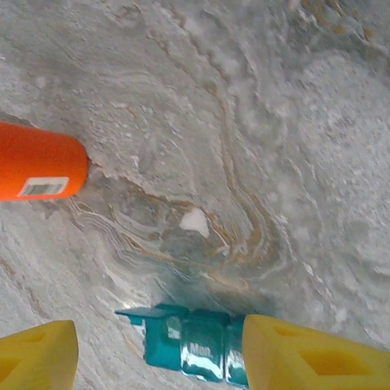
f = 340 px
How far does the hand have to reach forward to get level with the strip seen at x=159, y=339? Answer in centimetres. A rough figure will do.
Estimated 9 centimetres.
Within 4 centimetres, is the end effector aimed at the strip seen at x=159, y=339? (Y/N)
N
